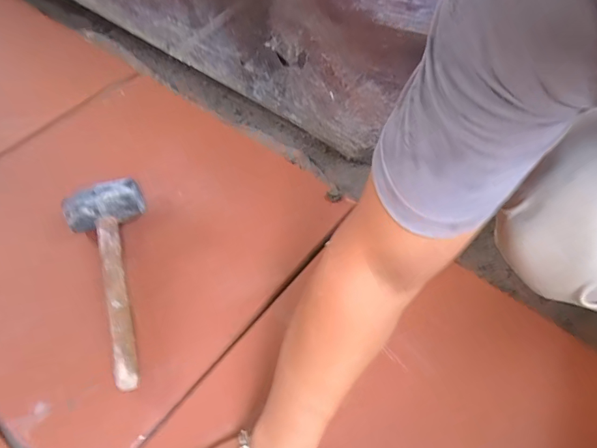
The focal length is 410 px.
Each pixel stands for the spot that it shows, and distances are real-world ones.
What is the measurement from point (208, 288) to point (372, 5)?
1.302 feet

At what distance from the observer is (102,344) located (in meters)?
0.512

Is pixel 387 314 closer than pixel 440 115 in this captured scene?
No

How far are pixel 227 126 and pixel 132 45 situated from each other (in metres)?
0.327

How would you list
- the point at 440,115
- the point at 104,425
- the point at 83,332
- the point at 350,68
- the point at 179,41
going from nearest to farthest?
the point at 440,115, the point at 104,425, the point at 83,332, the point at 350,68, the point at 179,41

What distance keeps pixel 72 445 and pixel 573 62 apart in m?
0.534

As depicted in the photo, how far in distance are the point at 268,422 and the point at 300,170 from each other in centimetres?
41.2

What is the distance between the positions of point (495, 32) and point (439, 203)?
97 millimetres

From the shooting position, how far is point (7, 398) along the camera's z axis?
1.505 ft

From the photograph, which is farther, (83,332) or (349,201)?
(349,201)

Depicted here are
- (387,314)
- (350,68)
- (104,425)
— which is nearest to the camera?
(387,314)

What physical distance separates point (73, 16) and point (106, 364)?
100.8 centimetres

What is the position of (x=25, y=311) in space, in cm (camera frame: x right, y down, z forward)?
(-35.3, 11.3, 52.8)

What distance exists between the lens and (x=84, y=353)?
504 mm

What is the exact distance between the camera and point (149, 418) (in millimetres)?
449

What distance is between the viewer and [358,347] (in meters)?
0.338

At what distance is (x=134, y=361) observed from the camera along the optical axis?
18.42 inches

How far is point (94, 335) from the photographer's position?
1.704ft

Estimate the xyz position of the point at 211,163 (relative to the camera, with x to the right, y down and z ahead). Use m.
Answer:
(-0.145, -0.101, 0.680)

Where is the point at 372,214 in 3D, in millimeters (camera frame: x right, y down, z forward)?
(55, -7, 305)

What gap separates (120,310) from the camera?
49.2 centimetres

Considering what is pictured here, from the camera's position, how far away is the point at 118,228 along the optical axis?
57.2cm

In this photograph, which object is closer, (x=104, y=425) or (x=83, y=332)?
(x=104, y=425)
